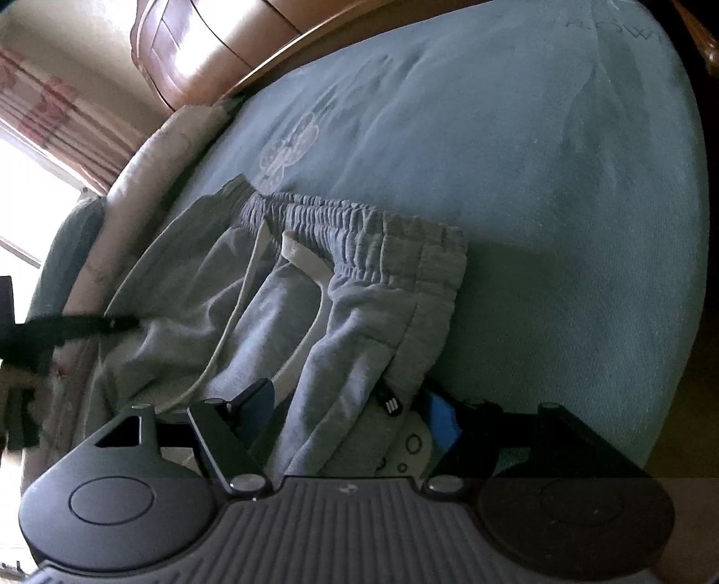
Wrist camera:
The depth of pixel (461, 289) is 159mm.
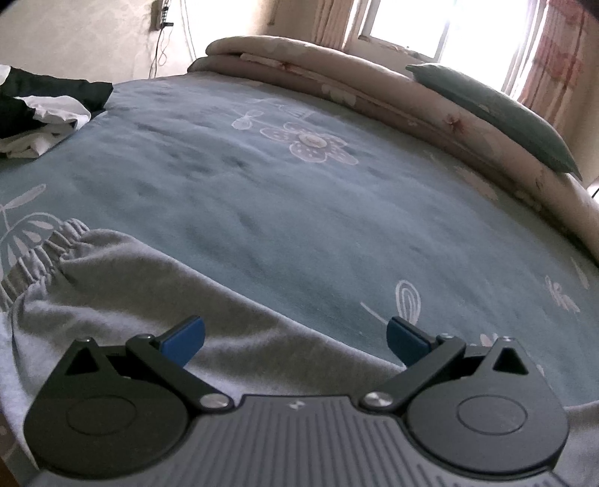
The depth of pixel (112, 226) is 216mm.
